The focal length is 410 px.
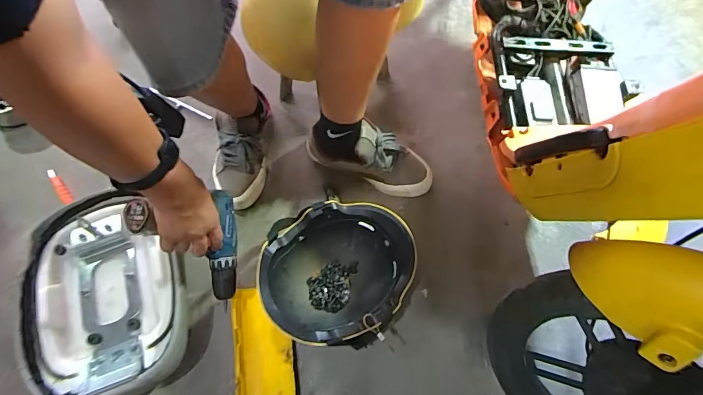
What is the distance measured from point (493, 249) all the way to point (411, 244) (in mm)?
208

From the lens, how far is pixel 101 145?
0.35 metres

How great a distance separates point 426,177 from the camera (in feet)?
2.70

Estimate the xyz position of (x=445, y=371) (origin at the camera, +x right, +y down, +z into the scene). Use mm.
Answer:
(169, 315, 736)

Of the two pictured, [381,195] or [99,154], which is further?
[381,195]

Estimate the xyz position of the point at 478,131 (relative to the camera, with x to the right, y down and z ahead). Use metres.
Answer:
(0.278, -0.144, 0.888)

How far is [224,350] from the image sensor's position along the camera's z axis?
2.426ft

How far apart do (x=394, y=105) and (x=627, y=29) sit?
1.924 feet

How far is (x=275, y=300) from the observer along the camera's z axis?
0.64 meters

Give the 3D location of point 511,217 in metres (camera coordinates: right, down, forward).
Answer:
(0.322, 0.040, 0.816)

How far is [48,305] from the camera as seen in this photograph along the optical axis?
69.3 centimetres

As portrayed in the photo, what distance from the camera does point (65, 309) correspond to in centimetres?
70.6

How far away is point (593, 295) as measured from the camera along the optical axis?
459 mm

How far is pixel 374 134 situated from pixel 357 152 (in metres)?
0.06

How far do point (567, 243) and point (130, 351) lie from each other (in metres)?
0.80

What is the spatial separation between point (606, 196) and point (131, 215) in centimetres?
56.8

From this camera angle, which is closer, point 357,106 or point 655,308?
point 655,308

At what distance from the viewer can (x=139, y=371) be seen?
63.0 cm

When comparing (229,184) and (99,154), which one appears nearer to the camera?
(99,154)

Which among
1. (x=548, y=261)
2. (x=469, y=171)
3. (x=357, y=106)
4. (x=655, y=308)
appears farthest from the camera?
(x=469, y=171)

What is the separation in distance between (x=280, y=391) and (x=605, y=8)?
1.14 metres

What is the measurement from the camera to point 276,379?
70.5 centimetres

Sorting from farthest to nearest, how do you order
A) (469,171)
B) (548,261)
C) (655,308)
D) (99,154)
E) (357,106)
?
(469,171), (548,261), (357,106), (655,308), (99,154)
